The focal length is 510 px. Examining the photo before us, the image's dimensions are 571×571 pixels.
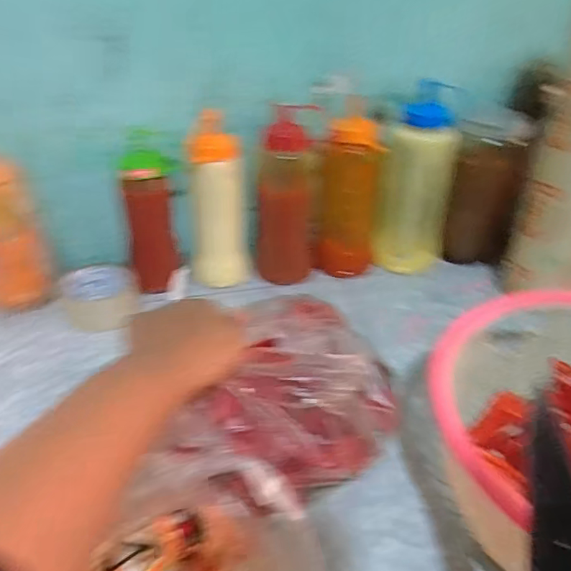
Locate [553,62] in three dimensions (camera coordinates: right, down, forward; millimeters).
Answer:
(295, -246, 557)

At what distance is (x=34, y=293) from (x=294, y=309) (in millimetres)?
331

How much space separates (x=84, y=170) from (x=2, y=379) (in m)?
0.267

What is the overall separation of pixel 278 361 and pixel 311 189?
354 millimetres

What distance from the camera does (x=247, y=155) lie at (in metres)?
0.641

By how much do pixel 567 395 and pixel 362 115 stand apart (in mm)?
399

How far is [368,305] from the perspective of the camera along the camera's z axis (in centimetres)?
68.5

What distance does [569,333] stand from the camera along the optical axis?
511 millimetres

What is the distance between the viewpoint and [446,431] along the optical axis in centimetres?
36.2

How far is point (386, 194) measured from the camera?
67.6 cm

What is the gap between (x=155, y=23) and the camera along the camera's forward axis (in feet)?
1.816

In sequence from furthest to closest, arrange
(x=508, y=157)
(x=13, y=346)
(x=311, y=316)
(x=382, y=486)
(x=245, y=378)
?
(x=508, y=157) → (x=13, y=346) → (x=311, y=316) → (x=382, y=486) → (x=245, y=378)

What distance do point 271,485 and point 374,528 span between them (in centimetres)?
15.1

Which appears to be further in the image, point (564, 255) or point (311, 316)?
point (564, 255)

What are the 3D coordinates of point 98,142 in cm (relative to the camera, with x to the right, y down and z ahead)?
(-23.0, -17.7, 62.2)

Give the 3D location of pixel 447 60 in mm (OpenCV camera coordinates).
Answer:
(207, -287, 646)

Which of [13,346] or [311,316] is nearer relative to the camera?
[311,316]

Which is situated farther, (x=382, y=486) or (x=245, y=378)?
(x=382, y=486)

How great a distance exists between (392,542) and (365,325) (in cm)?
29.4

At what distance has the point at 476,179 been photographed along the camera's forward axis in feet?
2.261

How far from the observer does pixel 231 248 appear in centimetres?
66.9

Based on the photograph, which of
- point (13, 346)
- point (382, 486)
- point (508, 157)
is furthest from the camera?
point (508, 157)

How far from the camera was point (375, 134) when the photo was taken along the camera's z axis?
64.6cm
